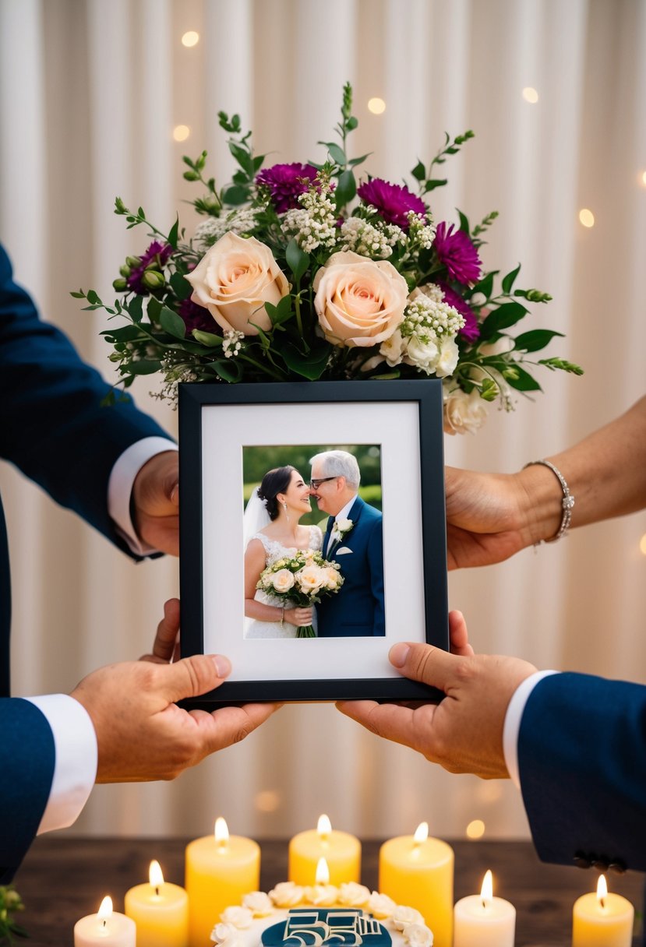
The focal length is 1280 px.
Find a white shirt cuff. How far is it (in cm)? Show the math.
Pixel: (68, 758)
Edges: (65, 828), (67, 695)
Span in pixels = sqrt((67 - 65)^2 + (828 - 695)^2) = 133 px
Physical span: about 9.2 cm
Depth = focal length * physical span / span in pixels = 1280 * 9.2 / 133 = 88.5 cm
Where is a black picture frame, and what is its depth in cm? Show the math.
Pixel: (224, 549)
Edges: (310, 700), (315, 381)
Span in pixels = sqrt((315 - 310)^2 + (700 - 381)^2) = 319 px
Physical span: about 23.1 cm
Depth = focal length * physical span / span in pixels = 1280 * 23.1 / 319 = 92.7 cm
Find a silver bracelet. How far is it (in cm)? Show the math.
Pixel: (563, 502)
Edges: (549, 460), (566, 534)
Span in pixels = sqrt((566 - 549)^2 + (534 - 460)^2) = 76 px
Physical span: about 6.9 cm
Depth = focal length * physical span / span in pixels = 1280 * 6.9 / 76 = 116.2 cm
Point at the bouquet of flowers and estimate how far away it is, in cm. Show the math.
Pixel: (326, 285)
Edges: (75, 293), (561, 334)
Span in pixels = sqrt((561 - 75)^2 + (334 - 293)^2) = 488 px
Physical span: about 35.9 cm
Depth = focal length * physical span / span in pixels = 1280 * 35.9 / 488 = 94.2 cm
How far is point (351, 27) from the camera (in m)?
1.485
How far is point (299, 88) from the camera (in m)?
1.489
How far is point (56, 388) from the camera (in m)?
1.224
